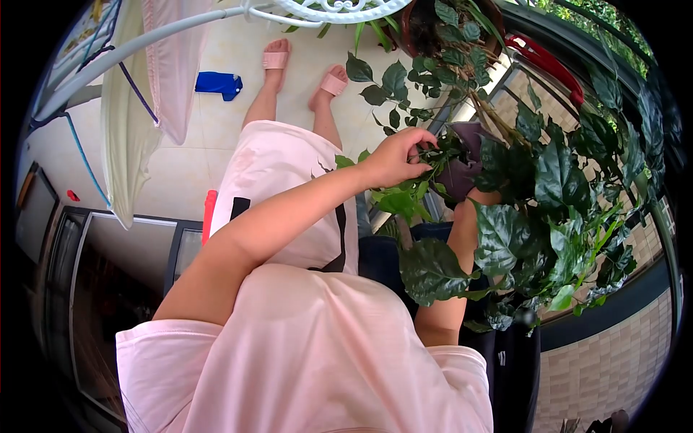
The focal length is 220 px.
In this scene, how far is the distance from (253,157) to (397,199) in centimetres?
35.4

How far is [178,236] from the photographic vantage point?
4.266ft

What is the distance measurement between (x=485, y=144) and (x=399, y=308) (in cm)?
21.7

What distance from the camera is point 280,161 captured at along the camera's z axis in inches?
19.25

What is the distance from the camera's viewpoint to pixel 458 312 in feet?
1.08

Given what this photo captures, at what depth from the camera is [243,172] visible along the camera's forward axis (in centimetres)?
42.6

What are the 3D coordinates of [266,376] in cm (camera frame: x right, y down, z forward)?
(-6.2, 11.2, 11.9)

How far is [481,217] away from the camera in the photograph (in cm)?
16.8

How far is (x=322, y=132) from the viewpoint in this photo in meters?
0.68

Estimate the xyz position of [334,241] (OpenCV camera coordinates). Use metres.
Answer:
(-0.037, 0.041, 0.420)

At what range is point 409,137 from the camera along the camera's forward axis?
11.61 inches

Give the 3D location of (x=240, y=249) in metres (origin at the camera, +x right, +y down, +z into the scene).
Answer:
(-0.118, 0.031, 0.208)

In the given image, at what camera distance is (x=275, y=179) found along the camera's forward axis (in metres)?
0.47

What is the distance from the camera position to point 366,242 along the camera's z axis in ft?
1.76
